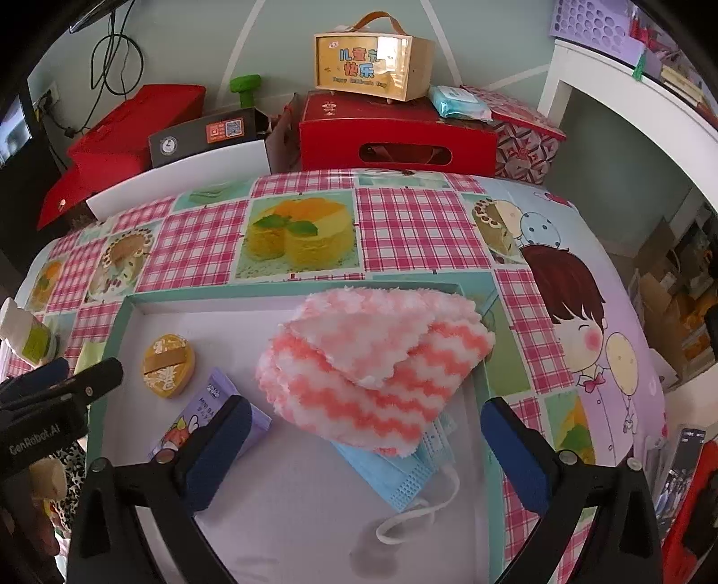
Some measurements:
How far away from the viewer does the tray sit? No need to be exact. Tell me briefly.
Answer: 14 cm or so.
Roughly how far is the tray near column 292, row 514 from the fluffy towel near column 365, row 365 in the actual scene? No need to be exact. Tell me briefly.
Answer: Looks like 11 cm.
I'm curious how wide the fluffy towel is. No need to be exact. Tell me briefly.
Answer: Somewhere near 10 cm.
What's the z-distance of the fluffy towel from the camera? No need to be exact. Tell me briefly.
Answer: The camera is 13 cm from the fluffy towel.
